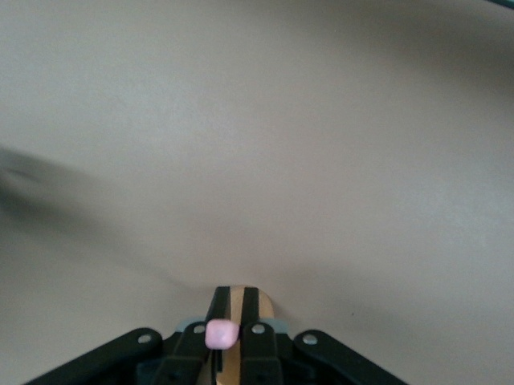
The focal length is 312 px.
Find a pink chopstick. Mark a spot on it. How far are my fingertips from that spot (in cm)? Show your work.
Where the fingertips would meet: at (238, 306), depth ≈ 16.4 cm
Pink chopstick: at (221, 333), depth ≈ 11.2 cm
Ahead = object depth - fingertip depth = 11.2 - 16.4 = -5.2 cm
Right of the fingertips ≈ -0.3 cm
Down from the fingertips ≈ -0.9 cm
Distance = √(ahead² + right² + down²) = √((-5.2)² + (-0.3)² + (-0.9)²) = 5.3 cm
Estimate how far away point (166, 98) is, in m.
0.425
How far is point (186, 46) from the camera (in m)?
0.422
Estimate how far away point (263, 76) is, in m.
0.421
